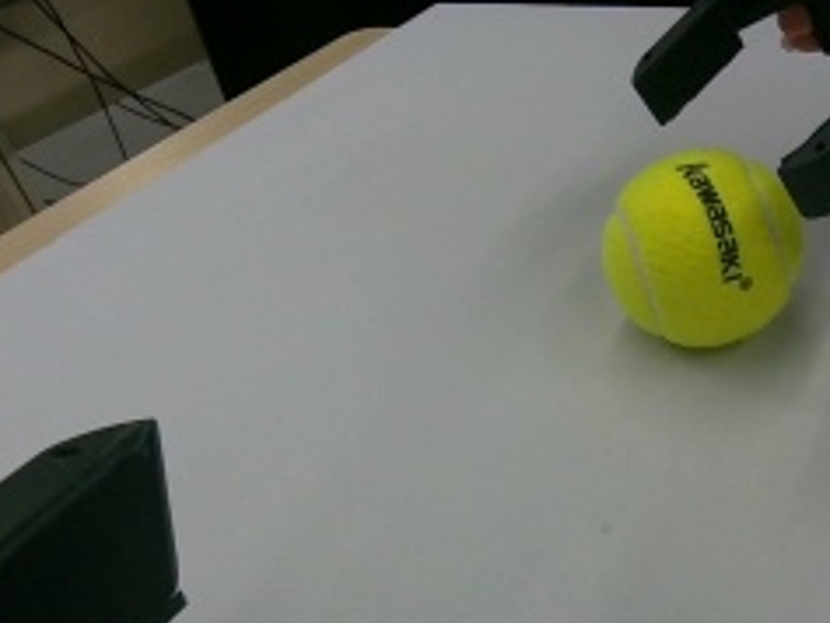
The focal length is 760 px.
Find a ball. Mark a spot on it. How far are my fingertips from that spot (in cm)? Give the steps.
Where the fingertips would meet: at (548, 432), depth ≈ 11.2 cm
Ball: at (705, 250), depth ≈ 23.5 cm
Forward = object depth − fingertip depth = 23.5 − 11.2 = 12.3 cm
Right of the fingertips ≈ 6.1 cm
Down from the fingertips ≈ -4.9 cm
Distance = √(forward² + right² + down²) = √(12.3² + 6.1² + (-4.9)²) = 14.6 cm
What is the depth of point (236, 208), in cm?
42.8
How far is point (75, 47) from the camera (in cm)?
127.4
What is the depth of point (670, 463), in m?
0.243
